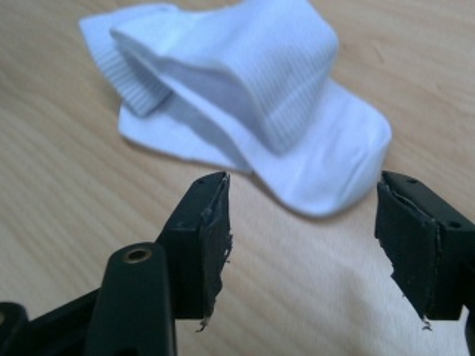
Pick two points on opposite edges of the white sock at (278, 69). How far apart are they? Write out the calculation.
Real span: about 8.4 cm
Opposite edges: (222, 129), (325, 22)
Span in the image = sqrt((325 - 222)^2 + (129 - 22)^2) = 149 px
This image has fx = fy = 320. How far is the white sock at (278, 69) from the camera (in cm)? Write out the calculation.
Distance from the camera = focal length * real span / span in the image = 320 * 8.4 / 149 = 18.0 cm
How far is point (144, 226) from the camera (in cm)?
18.0
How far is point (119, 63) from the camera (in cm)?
19.4
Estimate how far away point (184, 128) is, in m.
0.206
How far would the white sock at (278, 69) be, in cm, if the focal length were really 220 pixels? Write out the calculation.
Distance from the camera = focal length * real span / span in the image = 220 * 8.4 / 149 = 12.4 cm
